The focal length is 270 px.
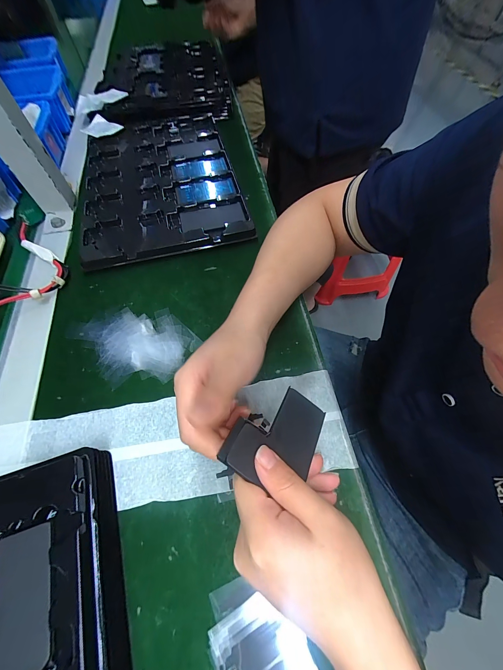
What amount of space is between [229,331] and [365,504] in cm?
18.5

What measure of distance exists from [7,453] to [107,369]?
4.28 inches

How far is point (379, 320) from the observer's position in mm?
1219

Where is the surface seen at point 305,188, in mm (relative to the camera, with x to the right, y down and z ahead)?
(121, -332, 604)

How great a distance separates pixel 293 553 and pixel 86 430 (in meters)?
0.22

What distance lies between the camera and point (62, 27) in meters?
1.18

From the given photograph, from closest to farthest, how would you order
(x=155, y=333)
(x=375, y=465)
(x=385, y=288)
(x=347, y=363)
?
(x=155, y=333) → (x=375, y=465) → (x=347, y=363) → (x=385, y=288)

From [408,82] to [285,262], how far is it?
17.87 inches

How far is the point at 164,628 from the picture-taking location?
192mm

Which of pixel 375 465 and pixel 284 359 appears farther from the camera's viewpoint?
pixel 375 465

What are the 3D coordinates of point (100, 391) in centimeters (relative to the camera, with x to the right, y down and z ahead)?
(-15.5, 5.8, 27.5)

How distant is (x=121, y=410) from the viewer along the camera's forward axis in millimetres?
265

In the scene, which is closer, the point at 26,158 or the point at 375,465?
the point at 26,158

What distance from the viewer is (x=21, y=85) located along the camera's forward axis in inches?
19.84

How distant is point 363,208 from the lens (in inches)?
10.36

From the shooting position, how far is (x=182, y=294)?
0.33 metres

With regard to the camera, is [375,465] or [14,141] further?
[375,465]

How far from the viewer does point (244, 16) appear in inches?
22.69

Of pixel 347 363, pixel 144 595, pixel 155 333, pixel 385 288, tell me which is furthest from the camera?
pixel 385 288

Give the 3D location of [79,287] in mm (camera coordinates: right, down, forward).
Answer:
(-216, -60, 335)

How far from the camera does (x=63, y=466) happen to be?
0.20m

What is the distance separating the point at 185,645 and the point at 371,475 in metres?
0.33

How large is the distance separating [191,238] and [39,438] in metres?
0.28
